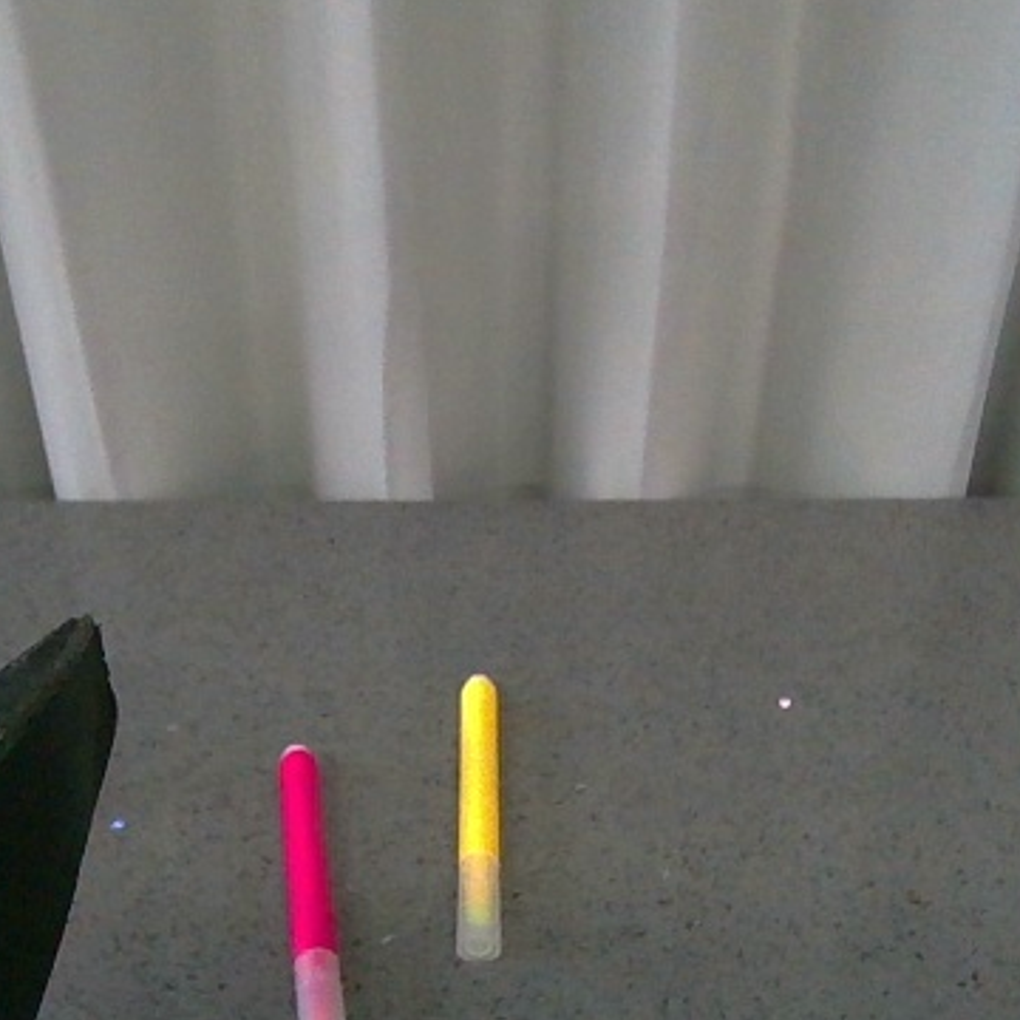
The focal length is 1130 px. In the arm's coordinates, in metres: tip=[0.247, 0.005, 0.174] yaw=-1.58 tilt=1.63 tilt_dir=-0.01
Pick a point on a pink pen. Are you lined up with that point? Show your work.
Pink pen: at (301, 803)
Where the gripper would land if lowered straight down: below the picture
Offset right in the picture ~ -0.080 m
Offset up in the picture ~ 0.238 m
Picture right, in the arm's axes = (cos(yaw), sin(yaw)) = (cos(-1.58), sin(-1.58)) = (-0.009, -1.000)
Picture up, in the arm's axes = (-sin(yaw), cos(yaw)) = (1.000, -0.009)
Move = offset right * picture right + offset up * picture up = -0.080 * (-0.009, -1.000) + 0.238 * (1.000, -0.009) = (0.239, 0.078) m
Goal = tip + move = (0.247, 0.005) + (0.239, 0.078) = (0.486, 0.083) m
Distance to move = sqrt(0.239**2 + 0.078**2) = 0.251 m
Lined up (within 0.02 m)? 0.251 >= 0.02, so no
